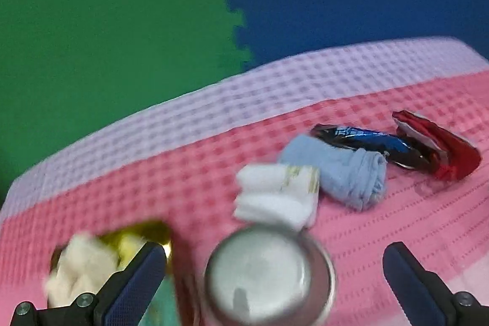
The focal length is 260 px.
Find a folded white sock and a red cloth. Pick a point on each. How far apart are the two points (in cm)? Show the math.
Folded white sock: pixel (276, 197), depth ≈ 24.2 cm
Red cloth: pixel (440, 149), depth ≈ 22.8 cm
Gap across the image ≈ 17.4 cm
Depth gap = 24.2 − 22.8 = 1.4 cm
Straight-line distance = √(gap across the image² + depth gap²) = √(17.4² + 1.4²) = 17.5 cm
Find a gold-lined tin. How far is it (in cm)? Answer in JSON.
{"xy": [177, 287], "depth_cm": 19.2}
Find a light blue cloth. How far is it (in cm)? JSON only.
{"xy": [344, 174], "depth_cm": 25.0}
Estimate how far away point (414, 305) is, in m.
0.07
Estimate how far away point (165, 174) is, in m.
0.33
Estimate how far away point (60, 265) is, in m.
0.18
